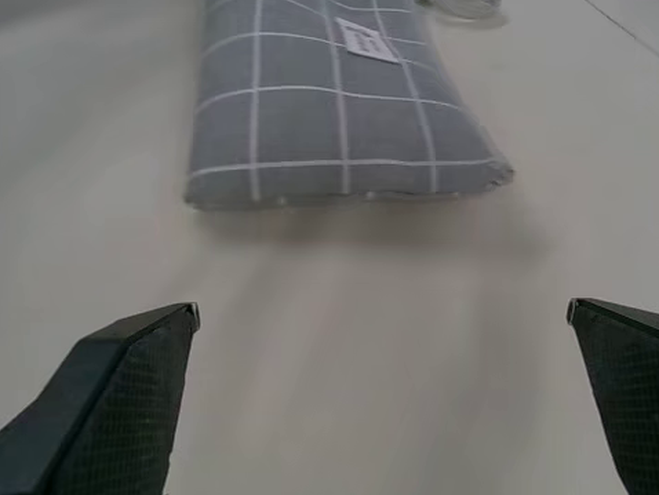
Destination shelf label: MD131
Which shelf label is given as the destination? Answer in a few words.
Shelf label MD131
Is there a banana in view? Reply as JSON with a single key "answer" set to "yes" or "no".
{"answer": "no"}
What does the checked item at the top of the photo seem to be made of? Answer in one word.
Fabric
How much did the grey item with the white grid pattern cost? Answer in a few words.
The photo can't tell.
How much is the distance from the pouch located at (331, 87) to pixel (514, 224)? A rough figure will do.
4 inches
